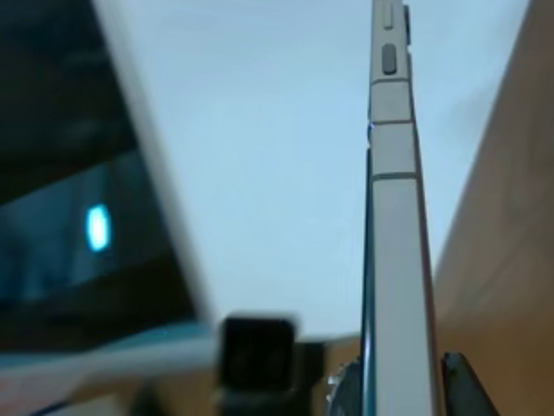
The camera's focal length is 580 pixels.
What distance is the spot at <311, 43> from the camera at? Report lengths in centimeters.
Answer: about 52.3 cm
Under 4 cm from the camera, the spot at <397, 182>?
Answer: no
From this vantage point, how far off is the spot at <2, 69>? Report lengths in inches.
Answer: about 55.9 in
